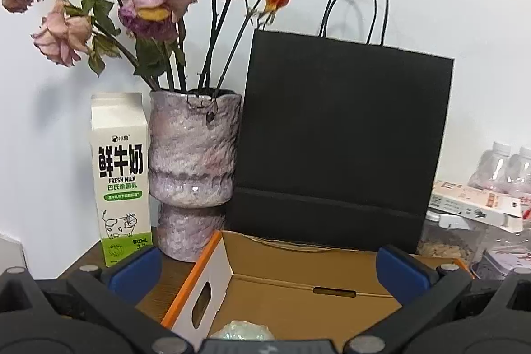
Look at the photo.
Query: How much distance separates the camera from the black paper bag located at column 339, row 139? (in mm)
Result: Roughly 399 millimeters.
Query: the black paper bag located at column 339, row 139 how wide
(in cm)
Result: 24.7 centimeters, roughly.
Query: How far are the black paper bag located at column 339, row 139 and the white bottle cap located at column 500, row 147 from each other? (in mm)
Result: Around 290 millimeters.
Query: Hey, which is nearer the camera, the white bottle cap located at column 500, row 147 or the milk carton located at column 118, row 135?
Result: The milk carton is closer.
